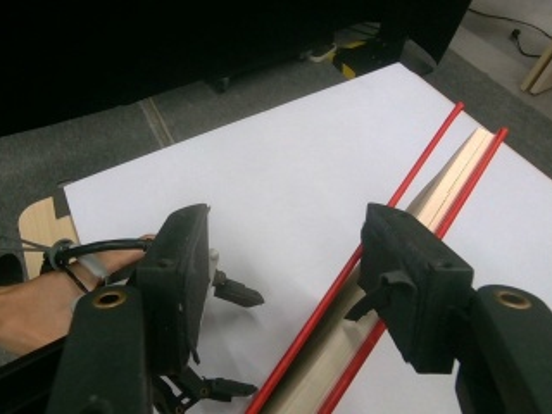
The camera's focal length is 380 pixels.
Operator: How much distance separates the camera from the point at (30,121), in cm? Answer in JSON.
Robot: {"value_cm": 117.4}
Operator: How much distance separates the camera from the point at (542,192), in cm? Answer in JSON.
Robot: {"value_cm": 44.1}
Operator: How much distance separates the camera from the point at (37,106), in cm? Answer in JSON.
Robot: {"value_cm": 114.2}
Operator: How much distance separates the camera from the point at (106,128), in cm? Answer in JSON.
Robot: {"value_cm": 136.1}
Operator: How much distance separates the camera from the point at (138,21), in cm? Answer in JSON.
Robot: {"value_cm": 107.1}
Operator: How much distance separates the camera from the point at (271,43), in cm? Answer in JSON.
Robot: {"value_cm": 139.2}
